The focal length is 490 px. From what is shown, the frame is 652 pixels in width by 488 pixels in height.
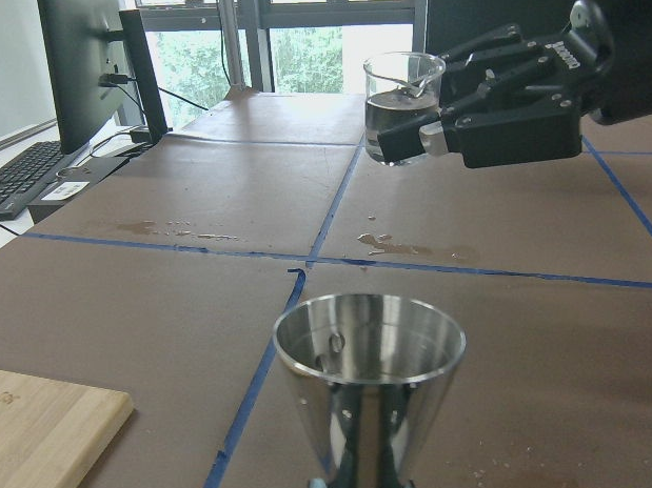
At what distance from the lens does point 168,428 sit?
0.370 metres

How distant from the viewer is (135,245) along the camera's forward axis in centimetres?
61.8

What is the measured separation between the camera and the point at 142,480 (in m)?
0.333

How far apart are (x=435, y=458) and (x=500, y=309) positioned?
0.186 meters

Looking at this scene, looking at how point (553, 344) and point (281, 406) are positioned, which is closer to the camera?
point (281, 406)

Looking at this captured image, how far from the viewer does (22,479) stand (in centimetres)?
31.7

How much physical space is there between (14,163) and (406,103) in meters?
1.168

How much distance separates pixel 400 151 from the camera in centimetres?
29.2

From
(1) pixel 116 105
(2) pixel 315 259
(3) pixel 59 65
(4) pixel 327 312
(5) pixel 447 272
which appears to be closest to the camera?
(4) pixel 327 312

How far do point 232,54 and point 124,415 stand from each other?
3.447ft

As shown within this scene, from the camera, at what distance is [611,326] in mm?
447

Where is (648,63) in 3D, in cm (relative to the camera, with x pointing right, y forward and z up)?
(16.7, 25.3, 9.4)

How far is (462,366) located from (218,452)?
20.7cm

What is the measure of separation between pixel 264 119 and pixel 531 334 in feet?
2.633

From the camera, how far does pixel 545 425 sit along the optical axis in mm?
357

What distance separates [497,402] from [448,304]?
0.126 m

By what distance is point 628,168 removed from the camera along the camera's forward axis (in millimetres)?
762

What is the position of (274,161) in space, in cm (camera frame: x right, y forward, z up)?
(-9.0, 85.4, 14.4)

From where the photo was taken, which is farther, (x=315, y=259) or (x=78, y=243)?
(x=78, y=243)

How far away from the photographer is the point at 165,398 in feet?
1.298

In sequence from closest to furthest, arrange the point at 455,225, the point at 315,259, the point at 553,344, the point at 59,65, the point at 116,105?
the point at 553,344 < the point at 315,259 < the point at 455,225 < the point at 59,65 < the point at 116,105

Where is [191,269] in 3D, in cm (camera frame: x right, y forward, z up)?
(-15.5, 56.3, -3.0)
